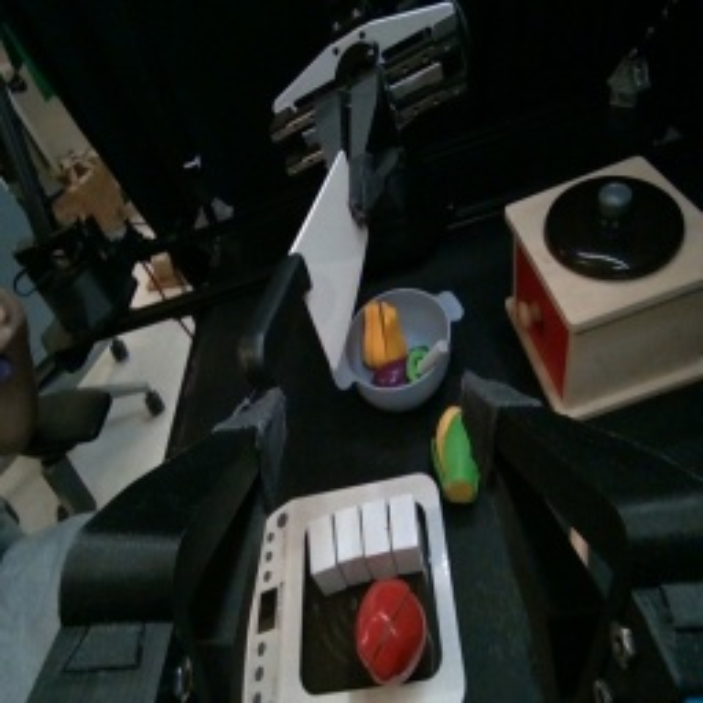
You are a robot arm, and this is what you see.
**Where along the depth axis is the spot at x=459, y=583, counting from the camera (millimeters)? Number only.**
379

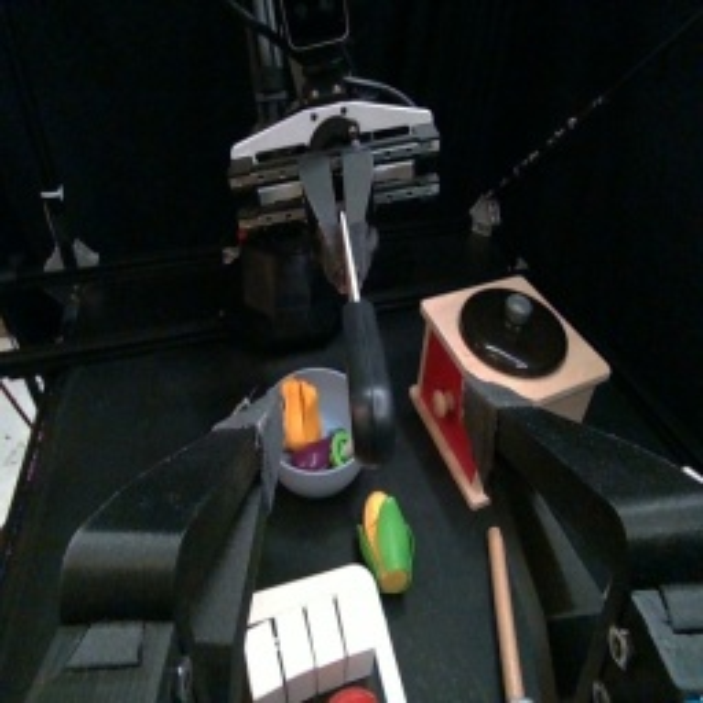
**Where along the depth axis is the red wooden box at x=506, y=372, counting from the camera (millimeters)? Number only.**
434

